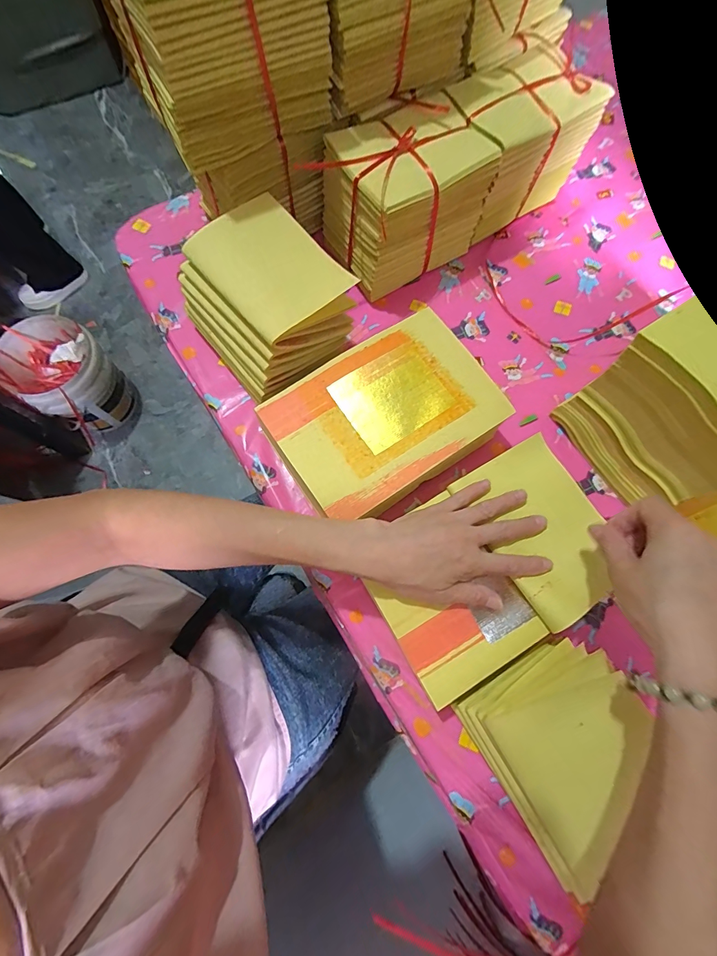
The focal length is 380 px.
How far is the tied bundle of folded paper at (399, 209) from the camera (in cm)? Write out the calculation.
Endpoints: (323, 244), (500, 148)
True size ≈ 24.9 cm
Size in pixels = √((500 − 323)² + (244 − 148)²) = 201 px
Distance from the camera = focal length × true size ÷ size in pixels = 380 × 24.9 ÷ 201 = 47.1 cm
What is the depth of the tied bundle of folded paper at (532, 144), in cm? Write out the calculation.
Endpoints: (558, 47), (471, 244)
True size ≈ 28.4 cm
Size in pixels = √((558 − 471)² + (244 − 47)²) = 215 px
Distance from the camera = focal length × true size ÷ size in pixels = 380 × 28.4 ÷ 215 = 50.2 cm
